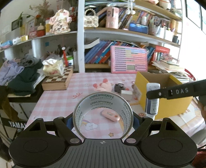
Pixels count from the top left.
The z-distance from the camera to the grey toy near (119,87) is 479 mm.
Measured from the camera, the pink case near (110,115) sits behind the silver tape roll near (101,99) by 196 mm.
Measured point to point, the pink case near (110,115) and the white block near (126,95) are 135 mm apart.
